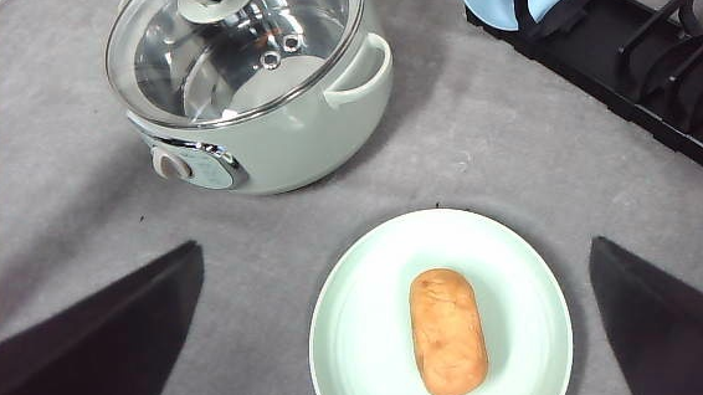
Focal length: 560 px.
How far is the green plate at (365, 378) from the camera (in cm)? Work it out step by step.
Real size: about 19.8 cm
Opposite edges: (313, 315), (568, 315)
Size in pixels = 568 - 313 = 255 px
Depth = focal length * real size / size in pixels = 560 * 19.8 / 255 = 43.5 cm
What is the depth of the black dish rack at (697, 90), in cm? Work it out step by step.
Real size: about 12.0 cm
Opposite edges: (622, 117), (692, 7)
Size in pixels = sqrt((692 - 622)^2 + (117 - 7)^2) = 130 px
Depth = focal length * real size / size in pixels = 560 * 12.0 / 130 = 51.7 cm
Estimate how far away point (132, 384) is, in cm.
8.7
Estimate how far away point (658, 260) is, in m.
0.449
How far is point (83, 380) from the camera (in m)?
0.076
